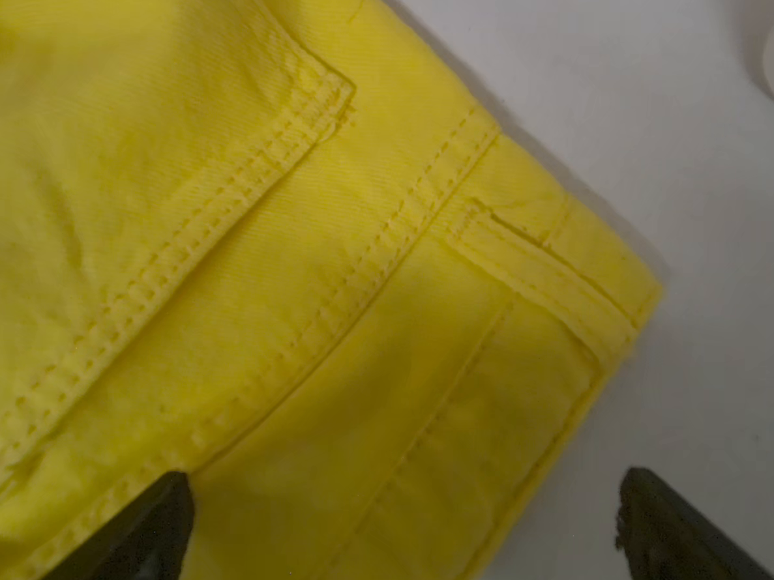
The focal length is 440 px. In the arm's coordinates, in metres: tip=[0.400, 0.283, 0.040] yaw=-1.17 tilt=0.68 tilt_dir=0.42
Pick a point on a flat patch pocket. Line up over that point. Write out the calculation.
Flat patch pocket: at (36, 238)
Where the gripper would land: (399, 475)
Offset right in the image ≈ -0.079 m
Offset up in the image ≈ 0.052 m
Image right, in the arm's axes = (cos(yaw), sin(yaw)) = (cos(-1.17), sin(-1.17)) = (0.390, -0.921)
Image up, in the arm's axes = (-sin(yaw), cos(yaw)) = (0.921, 0.390)
Move = offset right × image right + offset up × image up = -0.079 × (0.390, -0.921) + 0.052 × (0.921, 0.390) = (0.017, 0.093) m
Goal = tip + move = (0.400, 0.283) + (0.017, 0.093) = (0.417, 0.376) m
Length of the move = √(0.017² + 0.093²) = 0.095 m
Lined up already (within 0.02 m)? 0.095 ≥ 0.02, so no
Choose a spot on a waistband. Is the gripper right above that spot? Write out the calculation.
Waistband: at (375, 408)
Where the gripper would land: (399, 475)
Offset right in the image ≈ -0.007 m
Offset up in the image ≈ 0.015 m
Image right, in the arm's axes = (cos(yaw), sin(yaw)) = (cos(-1.17), sin(-1.17)) = (0.390, -0.921)
Image up, in the arm's axes = (-sin(yaw), cos(yaw)) = (0.921, 0.390)
Move = offset right × image right + offset up × image up = -0.007 × (0.390, -0.921) + 0.015 × (0.921, 0.390) = (0.011, 0.012) m
Goal = tip + move = (0.400, 0.283) + (0.011, 0.012) = (0.411, 0.295) m
Length of the move = √(0.011² + 0.012²) = 0.016 m
Lined up (within 0.02 m)? 0.016 < 0.02, so yes
